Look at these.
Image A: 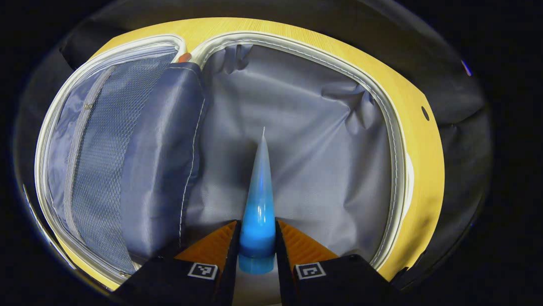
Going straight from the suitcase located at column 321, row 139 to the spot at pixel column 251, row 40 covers 14 centimeters.
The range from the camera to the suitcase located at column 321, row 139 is 17 centimeters.
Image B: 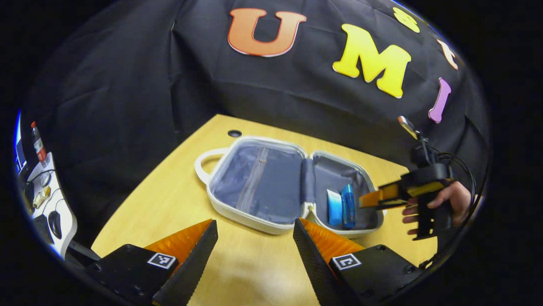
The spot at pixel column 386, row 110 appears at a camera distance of 54 centimeters.
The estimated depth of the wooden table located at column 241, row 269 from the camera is 20 centimeters.
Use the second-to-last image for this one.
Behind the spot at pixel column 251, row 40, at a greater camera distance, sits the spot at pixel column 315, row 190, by 4 centimeters.
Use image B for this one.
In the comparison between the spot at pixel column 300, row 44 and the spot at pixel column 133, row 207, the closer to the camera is the spot at pixel column 133, row 207.
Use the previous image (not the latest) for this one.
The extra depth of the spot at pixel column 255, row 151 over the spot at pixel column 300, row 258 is 8 centimeters.
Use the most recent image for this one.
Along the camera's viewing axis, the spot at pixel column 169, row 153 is 67 centimeters out.
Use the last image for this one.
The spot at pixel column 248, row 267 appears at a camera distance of 21 centimeters.
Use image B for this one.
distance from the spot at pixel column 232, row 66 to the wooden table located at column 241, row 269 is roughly 71 centimeters
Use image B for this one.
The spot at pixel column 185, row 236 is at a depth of 10 centimeters.
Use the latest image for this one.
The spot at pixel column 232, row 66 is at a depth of 52 centimeters.
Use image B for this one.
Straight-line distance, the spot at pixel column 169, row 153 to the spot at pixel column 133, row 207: 52 centimeters.
